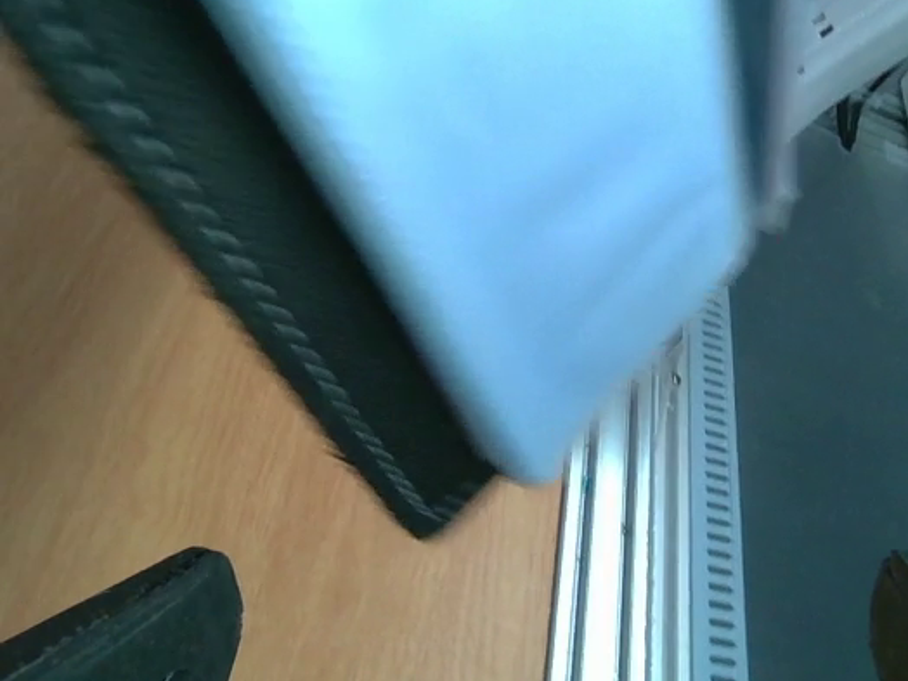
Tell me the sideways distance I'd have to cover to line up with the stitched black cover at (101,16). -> I need to move sideways to line up with the stitched black cover at (101,16), and the move is 3.3 cm to the left.
